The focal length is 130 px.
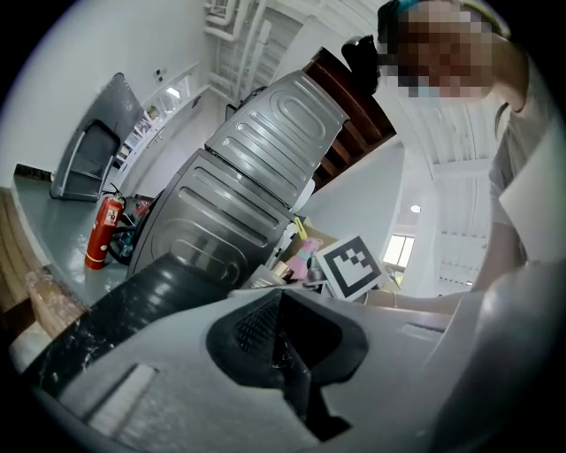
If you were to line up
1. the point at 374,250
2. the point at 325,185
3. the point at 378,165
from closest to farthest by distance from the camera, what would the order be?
the point at 374,250, the point at 378,165, the point at 325,185

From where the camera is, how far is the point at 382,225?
3.432 ft

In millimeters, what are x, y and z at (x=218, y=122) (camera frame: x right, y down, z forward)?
(-1290, -2062, 2148)

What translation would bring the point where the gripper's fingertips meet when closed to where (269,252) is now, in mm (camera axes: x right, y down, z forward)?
(-70, 77, 492)

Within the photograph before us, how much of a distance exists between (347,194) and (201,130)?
9.298 ft

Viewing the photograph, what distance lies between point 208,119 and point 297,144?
105.41 inches

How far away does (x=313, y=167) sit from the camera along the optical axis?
2.203 ft

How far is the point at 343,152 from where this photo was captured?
163.0cm

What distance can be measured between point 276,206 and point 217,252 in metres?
0.325

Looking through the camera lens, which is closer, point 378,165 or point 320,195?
point 378,165

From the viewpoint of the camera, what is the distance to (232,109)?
1970 millimetres

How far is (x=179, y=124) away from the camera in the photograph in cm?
151.1

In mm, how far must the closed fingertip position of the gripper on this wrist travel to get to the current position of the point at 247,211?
481

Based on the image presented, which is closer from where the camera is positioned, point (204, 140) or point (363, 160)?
point (363, 160)

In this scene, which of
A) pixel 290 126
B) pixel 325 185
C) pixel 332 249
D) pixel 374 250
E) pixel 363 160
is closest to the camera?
pixel 332 249

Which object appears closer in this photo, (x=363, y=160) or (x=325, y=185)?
(x=363, y=160)

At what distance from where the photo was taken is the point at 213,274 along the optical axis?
0.502m

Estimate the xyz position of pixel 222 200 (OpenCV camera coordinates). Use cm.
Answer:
(-24.4, -9.7, 50.6)

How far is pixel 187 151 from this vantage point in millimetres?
1955

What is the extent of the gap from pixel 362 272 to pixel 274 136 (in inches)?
25.92

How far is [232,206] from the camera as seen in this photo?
1.718 ft

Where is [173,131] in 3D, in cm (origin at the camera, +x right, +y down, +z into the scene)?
(-176.6, -151.0, 152.6)

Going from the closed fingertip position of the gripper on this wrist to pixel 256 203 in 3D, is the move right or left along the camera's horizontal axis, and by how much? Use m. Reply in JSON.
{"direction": "left", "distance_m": 0.123}

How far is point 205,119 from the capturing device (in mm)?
1989

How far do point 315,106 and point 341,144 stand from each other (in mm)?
1201

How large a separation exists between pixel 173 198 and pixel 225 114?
288.6 centimetres

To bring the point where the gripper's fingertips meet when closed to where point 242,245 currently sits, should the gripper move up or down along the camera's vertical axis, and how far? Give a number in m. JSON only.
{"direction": "down", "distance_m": 0.037}
